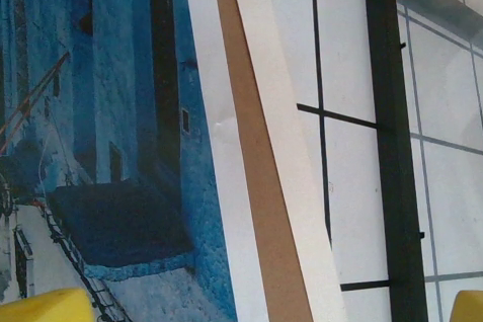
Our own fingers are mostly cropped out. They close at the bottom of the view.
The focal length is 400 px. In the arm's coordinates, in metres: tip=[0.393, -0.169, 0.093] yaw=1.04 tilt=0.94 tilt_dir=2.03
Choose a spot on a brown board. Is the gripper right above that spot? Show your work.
Brown board: at (258, 181)
Where the gripper would land: (145, 297)
Gap right in the image: about 0.052 m
Gap up in the image: about 0.054 m
Image right, in the arm's axes = (cos(yaw), sin(yaw)) = (cos(1.04), sin(1.04)) = (0.506, 0.862)
Image up, in the arm's axes = (-sin(yaw), cos(yaw)) = (-0.862, 0.506)
Move = gap right * image right + gap up * image up = 0.052 * (0.506, 0.862) + 0.054 * (-0.862, 0.506) = (-0.020, 0.072) m
Target = tip + move = (0.393, -0.169) + (-0.020, 0.072) = (0.373, -0.097) m
Length of the move = sqrt((-0.020)^2 + 0.072^2) = 0.075 m
Lined up (within 0.02 m)? 0.075 >= 0.02, so no
